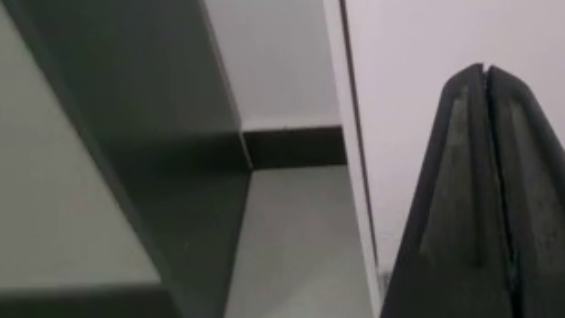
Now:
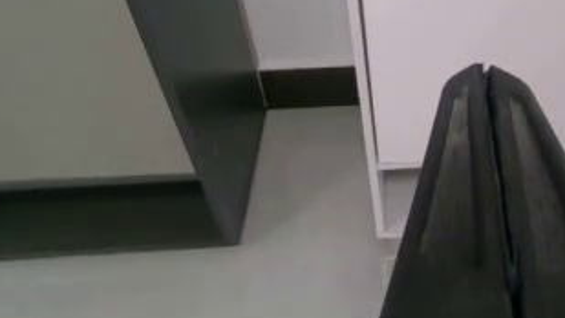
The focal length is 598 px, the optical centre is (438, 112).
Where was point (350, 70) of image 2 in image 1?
[341, 126]
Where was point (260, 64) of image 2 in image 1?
[243, 124]
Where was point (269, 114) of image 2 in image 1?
[255, 176]
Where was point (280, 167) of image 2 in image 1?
[266, 243]
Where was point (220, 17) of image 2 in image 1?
[193, 84]
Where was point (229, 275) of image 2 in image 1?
out of view
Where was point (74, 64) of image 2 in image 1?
[5, 172]
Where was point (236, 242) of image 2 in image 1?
out of view
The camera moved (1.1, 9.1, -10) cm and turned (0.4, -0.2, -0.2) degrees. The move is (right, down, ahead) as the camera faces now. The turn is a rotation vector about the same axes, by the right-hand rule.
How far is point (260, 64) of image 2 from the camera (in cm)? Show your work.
Match in image 1: (243, 124)
Lens distortion: small
With the camera's turn undone = (243, 124) rotated by (-0.4, 0.2, 0.2) degrees = (245, 127)
Disparity in y = 127 - 64 = 63 px
Pixels from centre = 127 - 112 = 15 px
Depth = (focal length * move down - pixels from centre * move ahead) / disparity = (598 * 9.1 - 15 * (-10)) / 63 = (5441.8 - (-150)) / 63 = 5591.8 / 63 = 88.8 cm
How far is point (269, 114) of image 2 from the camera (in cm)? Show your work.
Match in image 1: (255, 176)
Lens distortion: small
With the camera's turn undone = (255, 176) rotated by (-0.4, 0.2, 0.2) degrees = (257, 180)
Disparity in y = 180 - 114 = 66 px
Pixels from centre = 180 - 112 = 68 px
Depth = (focal length * move down - pixels from centre * move ahead) / disparity = (598 * 9.1 - 68 * (-10)) / 66 = (5441.8 - (-680)) / 66 = 6121.8 / 66 = 92.8 cm
